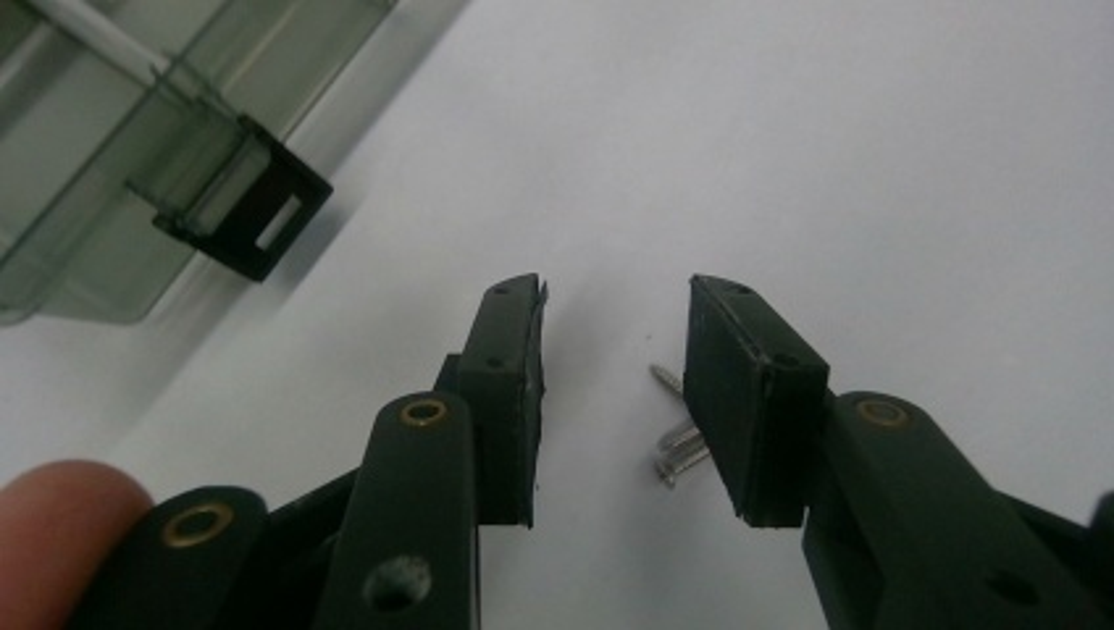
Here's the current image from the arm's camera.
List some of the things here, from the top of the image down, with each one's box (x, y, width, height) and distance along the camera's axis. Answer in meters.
1. clear plastic box: [0, 0, 394, 323], 0.092 m
2. silver metal screw: [649, 365, 60, 123], 0.132 m

